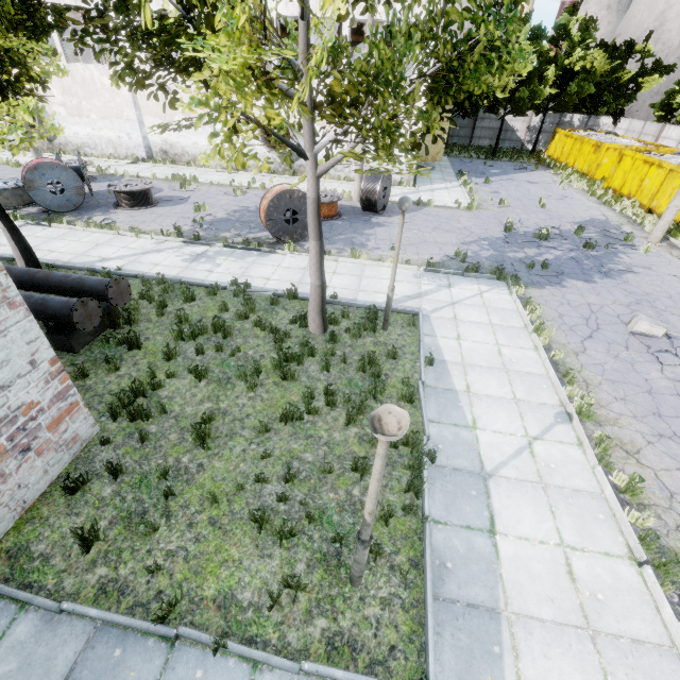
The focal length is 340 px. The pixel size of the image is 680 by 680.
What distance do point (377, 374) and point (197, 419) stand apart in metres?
3.87

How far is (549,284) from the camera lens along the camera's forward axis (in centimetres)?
1205

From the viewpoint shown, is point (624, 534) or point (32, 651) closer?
point (32, 651)

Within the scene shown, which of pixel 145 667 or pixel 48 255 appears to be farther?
pixel 48 255

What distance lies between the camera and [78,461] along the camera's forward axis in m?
5.79

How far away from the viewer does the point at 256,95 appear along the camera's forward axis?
475 centimetres

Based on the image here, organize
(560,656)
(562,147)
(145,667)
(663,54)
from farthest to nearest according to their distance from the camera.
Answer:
(663,54), (562,147), (560,656), (145,667)

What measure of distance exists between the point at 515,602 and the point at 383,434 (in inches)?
151

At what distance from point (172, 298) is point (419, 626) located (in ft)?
31.6

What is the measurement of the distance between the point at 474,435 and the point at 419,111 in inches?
225

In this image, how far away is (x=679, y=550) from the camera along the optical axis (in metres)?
5.11

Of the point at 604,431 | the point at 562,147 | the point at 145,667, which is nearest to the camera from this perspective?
the point at 145,667

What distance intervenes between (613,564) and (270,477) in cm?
527

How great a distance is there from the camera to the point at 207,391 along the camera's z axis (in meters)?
7.20

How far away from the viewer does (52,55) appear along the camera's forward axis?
33.0ft

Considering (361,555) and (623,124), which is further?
(623,124)

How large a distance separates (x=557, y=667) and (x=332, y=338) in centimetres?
660

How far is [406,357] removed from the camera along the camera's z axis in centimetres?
842

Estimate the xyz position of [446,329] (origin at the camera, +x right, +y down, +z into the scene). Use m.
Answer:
(2.97, -0.28, 9.46)

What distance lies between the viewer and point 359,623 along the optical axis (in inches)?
167

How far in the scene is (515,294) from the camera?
10992 millimetres

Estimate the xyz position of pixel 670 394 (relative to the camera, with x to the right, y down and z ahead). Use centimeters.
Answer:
(761, 126, 782)

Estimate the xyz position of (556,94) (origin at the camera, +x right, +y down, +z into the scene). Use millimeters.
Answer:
(20390, -23195, 32062)
